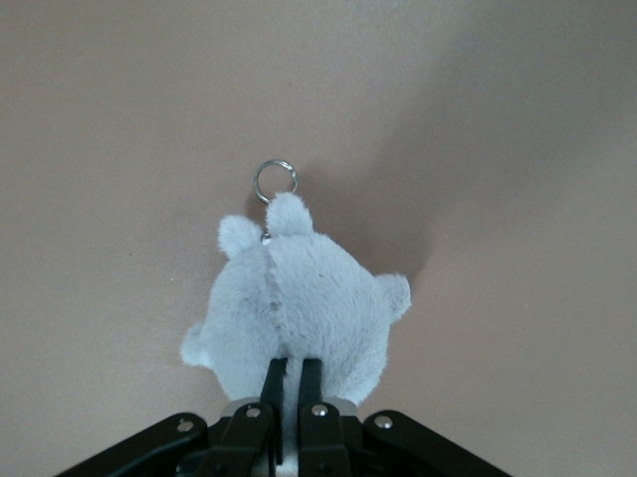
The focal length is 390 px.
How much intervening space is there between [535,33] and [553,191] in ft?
0.271

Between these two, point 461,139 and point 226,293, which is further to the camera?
point 461,139

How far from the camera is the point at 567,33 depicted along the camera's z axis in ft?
0.636

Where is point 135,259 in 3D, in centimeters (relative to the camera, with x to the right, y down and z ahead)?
(-11.0, 1.2, 22.8)

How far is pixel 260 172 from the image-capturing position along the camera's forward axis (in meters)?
0.214

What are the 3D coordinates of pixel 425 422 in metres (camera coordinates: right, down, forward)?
(0.067, 0.118, 0.246)

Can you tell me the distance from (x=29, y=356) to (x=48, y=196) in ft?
0.353

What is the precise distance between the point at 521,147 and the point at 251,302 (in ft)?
0.538

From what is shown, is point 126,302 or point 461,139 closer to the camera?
point 461,139

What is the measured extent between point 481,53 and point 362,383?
17.3cm

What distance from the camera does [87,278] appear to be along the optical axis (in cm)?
23.2

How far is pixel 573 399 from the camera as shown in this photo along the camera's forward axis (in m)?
0.239

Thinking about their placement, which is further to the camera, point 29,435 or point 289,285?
point 29,435

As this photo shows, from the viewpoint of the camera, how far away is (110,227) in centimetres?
22.4

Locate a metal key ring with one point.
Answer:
[276, 181]

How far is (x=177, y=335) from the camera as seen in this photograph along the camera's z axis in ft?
0.784

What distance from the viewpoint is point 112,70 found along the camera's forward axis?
20.4cm

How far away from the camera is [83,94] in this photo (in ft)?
0.681
